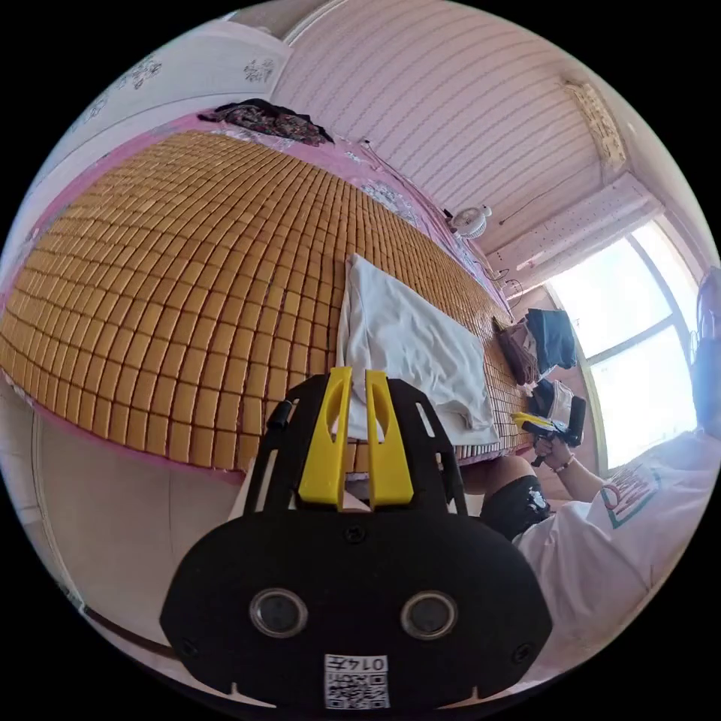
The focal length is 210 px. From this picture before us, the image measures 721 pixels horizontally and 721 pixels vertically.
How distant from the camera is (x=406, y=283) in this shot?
1.766ft

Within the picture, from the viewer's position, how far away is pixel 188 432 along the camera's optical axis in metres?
0.174

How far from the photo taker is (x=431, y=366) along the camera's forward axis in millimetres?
456

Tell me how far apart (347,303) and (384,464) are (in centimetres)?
32.1

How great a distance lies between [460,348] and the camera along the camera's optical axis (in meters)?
0.564

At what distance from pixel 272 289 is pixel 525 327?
1.066 meters

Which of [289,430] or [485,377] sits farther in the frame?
[485,377]

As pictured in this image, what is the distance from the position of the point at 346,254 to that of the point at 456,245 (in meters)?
1.103

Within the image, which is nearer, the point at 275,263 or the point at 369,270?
the point at 275,263

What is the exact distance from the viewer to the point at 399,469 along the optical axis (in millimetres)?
68

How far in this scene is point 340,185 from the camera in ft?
1.870

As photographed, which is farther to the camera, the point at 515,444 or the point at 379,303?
the point at 515,444

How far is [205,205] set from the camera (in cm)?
26.0

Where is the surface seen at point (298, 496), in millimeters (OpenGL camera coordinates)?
(-21, -42, -60)

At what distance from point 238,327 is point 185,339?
71 mm

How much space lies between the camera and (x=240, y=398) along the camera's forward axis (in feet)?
0.718

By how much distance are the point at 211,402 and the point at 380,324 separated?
0.997 ft

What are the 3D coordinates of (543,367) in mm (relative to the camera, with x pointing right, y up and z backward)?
(837, 3, -763)

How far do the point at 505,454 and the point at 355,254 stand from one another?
82.9cm

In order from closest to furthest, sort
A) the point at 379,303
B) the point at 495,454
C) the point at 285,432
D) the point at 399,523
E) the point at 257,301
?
1. the point at 399,523
2. the point at 285,432
3. the point at 257,301
4. the point at 379,303
5. the point at 495,454

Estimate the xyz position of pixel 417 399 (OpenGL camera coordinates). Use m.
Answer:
(0.026, -0.015, -0.097)

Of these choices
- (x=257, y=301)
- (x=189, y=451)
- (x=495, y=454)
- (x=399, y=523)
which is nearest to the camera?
(x=399, y=523)

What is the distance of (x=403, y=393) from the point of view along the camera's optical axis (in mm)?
101
